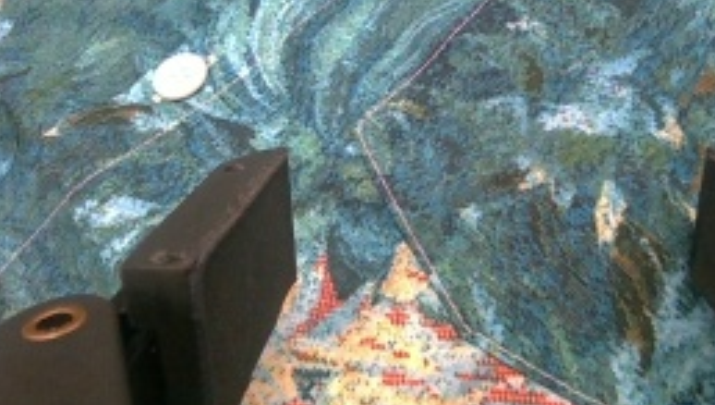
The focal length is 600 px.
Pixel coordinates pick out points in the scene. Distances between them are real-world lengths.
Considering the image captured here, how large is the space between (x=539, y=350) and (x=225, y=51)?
97mm

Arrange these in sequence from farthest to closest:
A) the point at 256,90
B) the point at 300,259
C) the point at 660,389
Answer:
the point at 256,90 → the point at 300,259 → the point at 660,389

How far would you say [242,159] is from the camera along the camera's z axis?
0.307 feet

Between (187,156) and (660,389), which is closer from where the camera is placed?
(660,389)

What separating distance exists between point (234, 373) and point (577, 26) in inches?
3.67

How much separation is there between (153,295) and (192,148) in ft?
0.225

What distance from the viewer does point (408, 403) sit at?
97 mm

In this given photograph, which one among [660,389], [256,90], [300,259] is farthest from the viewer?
[256,90]

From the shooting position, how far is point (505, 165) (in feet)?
0.360

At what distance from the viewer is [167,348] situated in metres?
0.070

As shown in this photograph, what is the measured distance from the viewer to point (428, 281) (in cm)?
10.5

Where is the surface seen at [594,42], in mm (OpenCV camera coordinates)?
(48, -32, 116)

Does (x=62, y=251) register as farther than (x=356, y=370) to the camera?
Yes

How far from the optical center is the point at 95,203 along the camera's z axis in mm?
133

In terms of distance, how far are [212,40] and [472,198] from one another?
77mm

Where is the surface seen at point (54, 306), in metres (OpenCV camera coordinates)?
(-0.032, 0.011, 0.071)

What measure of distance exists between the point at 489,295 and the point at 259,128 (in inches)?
2.39

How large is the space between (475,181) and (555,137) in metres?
0.017

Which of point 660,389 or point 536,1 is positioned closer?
point 660,389

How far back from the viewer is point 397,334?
0.336 ft

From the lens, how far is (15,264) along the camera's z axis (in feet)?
0.433

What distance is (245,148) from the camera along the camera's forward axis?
5.07 inches

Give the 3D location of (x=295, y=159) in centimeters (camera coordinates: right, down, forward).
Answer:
(-1.2, -0.9, 12.4)
